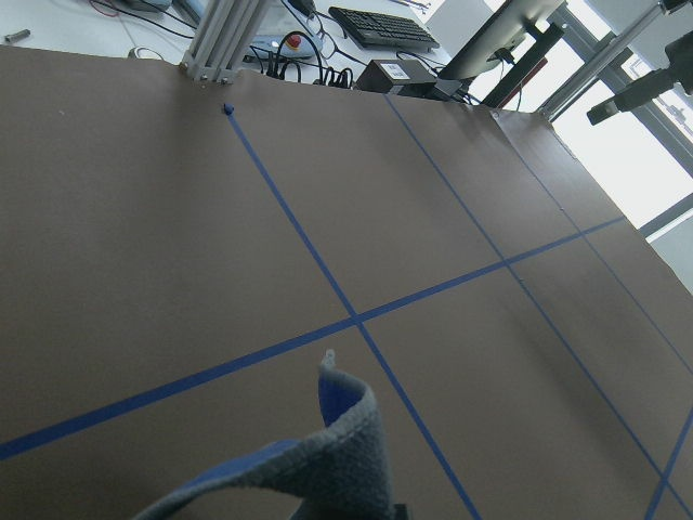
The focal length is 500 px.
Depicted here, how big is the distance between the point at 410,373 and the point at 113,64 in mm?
498

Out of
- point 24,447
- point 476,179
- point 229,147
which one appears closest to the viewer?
point 24,447

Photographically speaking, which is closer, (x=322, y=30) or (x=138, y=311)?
(x=138, y=311)

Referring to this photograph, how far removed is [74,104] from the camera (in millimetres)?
519

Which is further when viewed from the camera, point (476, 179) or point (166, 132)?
point (476, 179)

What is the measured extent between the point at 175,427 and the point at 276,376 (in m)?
0.106

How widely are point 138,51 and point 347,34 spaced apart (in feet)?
2.170

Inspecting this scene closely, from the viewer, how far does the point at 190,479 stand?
14.79 inches

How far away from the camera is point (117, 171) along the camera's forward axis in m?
0.502

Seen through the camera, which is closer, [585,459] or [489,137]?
[585,459]

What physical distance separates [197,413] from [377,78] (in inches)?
36.75

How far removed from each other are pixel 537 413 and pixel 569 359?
168 millimetres

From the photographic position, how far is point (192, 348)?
43.8 cm

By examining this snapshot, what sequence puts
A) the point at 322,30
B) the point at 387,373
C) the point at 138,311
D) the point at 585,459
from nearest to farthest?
the point at 138,311
the point at 387,373
the point at 585,459
the point at 322,30

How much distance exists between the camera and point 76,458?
341 millimetres

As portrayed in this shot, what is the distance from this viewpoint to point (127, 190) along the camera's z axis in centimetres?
49.6

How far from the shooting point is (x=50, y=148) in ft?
1.546

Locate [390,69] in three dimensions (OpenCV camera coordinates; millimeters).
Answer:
(100, -446, 1164)

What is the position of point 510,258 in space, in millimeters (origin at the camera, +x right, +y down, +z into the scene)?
(285, -8, 879)

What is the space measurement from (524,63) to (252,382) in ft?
3.819

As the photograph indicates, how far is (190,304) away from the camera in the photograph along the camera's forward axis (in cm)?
46.1

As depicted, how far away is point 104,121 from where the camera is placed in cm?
52.9

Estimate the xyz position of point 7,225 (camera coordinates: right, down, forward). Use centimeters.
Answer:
(-27.5, -3.0, 40.6)
